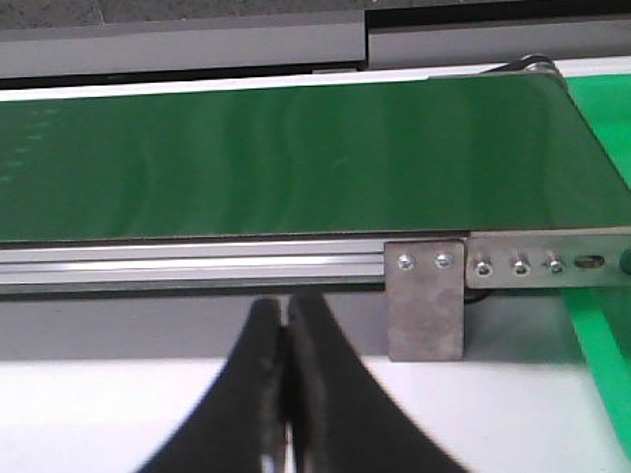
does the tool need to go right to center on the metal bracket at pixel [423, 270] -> Yes
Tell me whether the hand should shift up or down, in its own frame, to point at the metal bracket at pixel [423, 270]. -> Down
